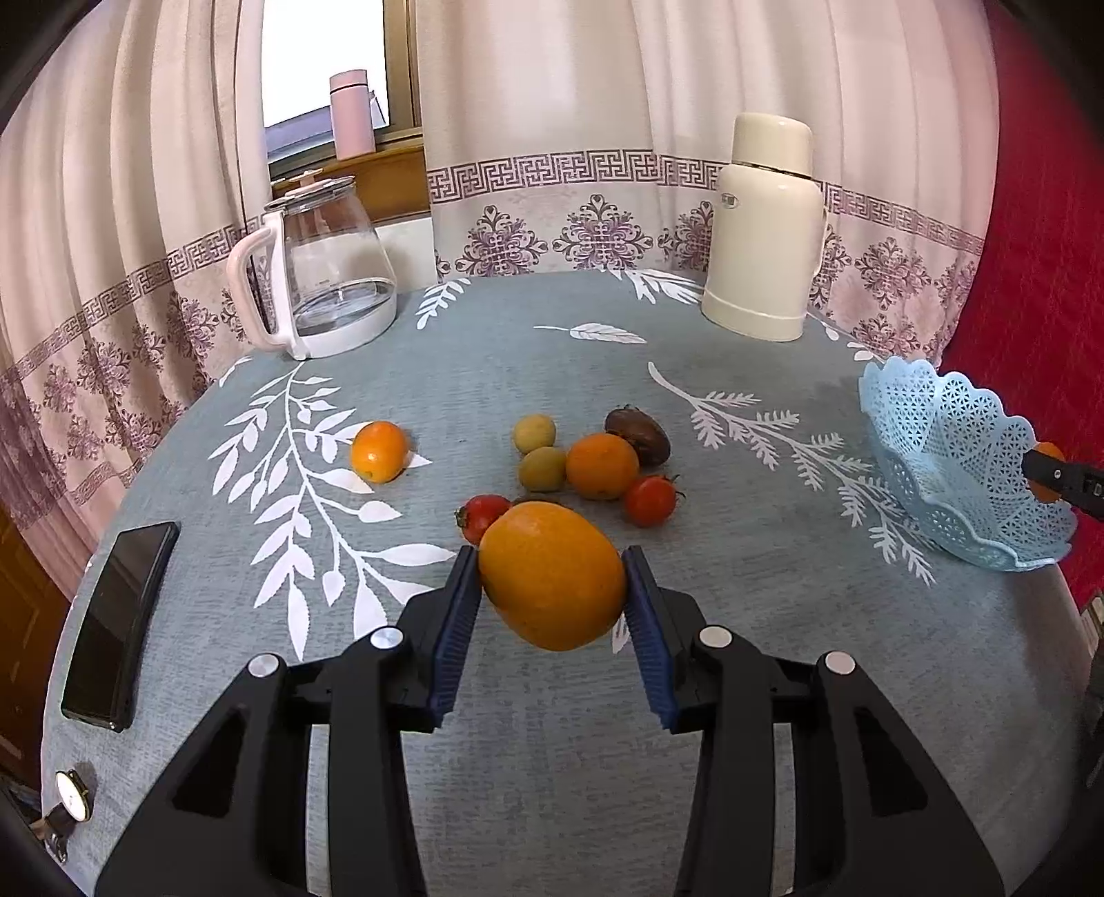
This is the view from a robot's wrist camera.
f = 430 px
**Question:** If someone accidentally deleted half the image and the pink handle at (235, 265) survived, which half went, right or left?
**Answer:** Right.

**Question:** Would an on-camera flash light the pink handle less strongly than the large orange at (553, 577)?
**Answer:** Yes.

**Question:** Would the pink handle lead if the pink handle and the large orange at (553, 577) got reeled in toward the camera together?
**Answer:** No.

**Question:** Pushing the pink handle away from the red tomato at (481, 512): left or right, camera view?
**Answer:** Left.

